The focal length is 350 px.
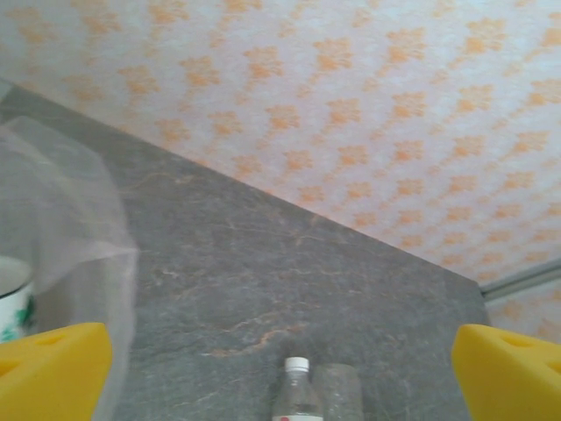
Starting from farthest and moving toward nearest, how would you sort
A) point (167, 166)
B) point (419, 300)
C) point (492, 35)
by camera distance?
point (419, 300) > point (167, 166) > point (492, 35)

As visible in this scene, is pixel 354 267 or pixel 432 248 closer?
pixel 354 267

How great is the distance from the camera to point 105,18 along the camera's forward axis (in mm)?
441

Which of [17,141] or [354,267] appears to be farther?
[354,267]

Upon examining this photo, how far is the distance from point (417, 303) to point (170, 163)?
1.930ft

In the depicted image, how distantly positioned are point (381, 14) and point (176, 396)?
528mm

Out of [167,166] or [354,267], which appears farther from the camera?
[354,267]

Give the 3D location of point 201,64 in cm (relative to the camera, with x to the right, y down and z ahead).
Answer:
(-10.6, -20.7, 48.4)

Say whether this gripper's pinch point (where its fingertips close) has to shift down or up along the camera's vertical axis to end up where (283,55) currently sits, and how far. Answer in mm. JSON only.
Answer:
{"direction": "up", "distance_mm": 246}

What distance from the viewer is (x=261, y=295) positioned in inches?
21.70

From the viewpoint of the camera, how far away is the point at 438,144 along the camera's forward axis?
1.873 feet

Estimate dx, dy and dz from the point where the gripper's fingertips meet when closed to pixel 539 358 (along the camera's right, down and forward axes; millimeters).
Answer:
(53, -5, -24)

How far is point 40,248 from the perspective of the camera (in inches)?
7.40

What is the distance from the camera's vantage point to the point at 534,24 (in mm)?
418

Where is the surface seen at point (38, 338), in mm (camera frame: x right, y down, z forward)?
(-56, 30, 80)

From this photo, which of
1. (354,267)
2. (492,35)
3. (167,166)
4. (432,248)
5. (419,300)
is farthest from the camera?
(432,248)

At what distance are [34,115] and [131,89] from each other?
0.143 m

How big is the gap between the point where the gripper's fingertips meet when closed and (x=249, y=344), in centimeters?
43.7

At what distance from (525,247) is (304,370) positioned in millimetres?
639

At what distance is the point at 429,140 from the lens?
56.5 centimetres

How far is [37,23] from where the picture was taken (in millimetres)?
450

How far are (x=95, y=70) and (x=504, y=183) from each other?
71.5 centimetres

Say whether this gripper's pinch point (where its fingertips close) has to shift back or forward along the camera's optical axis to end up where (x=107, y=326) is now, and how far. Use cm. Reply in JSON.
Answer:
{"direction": "forward", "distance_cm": 7.0}

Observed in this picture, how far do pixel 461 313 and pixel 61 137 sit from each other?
897 mm

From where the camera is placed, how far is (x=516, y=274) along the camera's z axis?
34.73 inches

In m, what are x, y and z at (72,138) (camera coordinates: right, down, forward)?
(-0.306, -0.110, 0.514)

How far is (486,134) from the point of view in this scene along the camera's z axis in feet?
1.802
